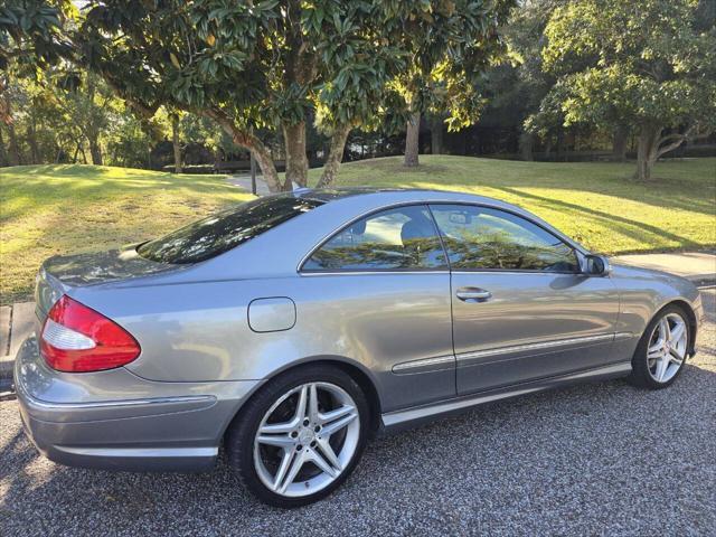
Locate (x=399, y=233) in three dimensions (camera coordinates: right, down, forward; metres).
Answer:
(0.24, -0.20, 3.17)

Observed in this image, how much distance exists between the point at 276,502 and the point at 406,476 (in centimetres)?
75

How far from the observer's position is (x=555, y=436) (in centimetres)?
350

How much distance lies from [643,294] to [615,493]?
1.61m

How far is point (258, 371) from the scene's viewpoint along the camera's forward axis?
2.50m

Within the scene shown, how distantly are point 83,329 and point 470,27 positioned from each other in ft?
13.7

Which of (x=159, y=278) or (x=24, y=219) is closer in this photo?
(x=159, y=278)

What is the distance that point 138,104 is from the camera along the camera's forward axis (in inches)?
236

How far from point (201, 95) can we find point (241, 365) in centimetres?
322

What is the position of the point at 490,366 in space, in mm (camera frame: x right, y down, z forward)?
(777, 574, 3248)

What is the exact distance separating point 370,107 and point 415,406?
292 cm

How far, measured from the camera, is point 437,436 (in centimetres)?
349

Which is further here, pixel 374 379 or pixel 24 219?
pixel 24 219

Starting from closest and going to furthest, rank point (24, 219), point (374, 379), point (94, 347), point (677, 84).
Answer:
1. point (94, 347)
2. point (374, 379)
3. point (24, 219)
4. point (677, 84)

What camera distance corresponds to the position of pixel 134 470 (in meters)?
2.44

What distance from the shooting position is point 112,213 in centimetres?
1195

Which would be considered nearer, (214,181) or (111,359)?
(111,359)

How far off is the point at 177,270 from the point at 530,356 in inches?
84.2

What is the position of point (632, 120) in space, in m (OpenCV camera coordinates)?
(9.01, -4.86, 18.19)

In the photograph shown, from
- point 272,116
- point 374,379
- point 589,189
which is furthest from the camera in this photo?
point 589,189

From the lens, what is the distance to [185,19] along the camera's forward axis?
201 inches

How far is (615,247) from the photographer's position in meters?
10.3

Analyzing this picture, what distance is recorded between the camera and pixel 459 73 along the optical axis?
6723 mm
